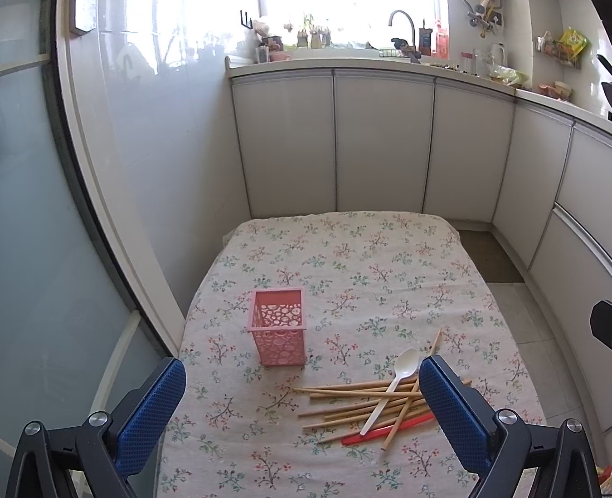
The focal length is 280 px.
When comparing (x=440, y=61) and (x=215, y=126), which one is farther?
(x=440, y=61)

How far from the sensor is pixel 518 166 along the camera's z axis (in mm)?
919

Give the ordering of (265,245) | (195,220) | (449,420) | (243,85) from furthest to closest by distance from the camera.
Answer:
(243,85), (195,220), (265,245), (449,420)

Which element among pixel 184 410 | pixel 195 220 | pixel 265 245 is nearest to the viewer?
pixel 184 410

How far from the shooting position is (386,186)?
3.829 feet

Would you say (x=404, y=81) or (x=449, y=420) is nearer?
(x=449, y=420)

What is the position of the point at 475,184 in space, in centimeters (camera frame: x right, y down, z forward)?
(78.2, -31.5, 110.3)

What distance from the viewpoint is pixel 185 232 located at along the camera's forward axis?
2.349ft

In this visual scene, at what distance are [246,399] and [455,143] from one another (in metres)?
1.188

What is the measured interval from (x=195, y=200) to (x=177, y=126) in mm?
227

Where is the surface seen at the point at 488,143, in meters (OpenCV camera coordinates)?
(0.795, -0.488, 0.980)

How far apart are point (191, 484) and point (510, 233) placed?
1402 millimetres

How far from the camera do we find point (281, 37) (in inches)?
50.07

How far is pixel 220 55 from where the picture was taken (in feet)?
2.721

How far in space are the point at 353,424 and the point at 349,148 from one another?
101.2cm

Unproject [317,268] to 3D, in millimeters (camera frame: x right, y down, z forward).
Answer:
(24, 42, 603)

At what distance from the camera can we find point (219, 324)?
476 mm

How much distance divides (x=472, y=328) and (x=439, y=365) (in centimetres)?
44.0

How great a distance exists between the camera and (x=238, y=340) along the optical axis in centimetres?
44.9

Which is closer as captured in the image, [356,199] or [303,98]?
[303,98]

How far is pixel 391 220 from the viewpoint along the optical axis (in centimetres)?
73.3

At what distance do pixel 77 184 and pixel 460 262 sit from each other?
0.722 m

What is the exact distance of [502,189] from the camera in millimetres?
1080
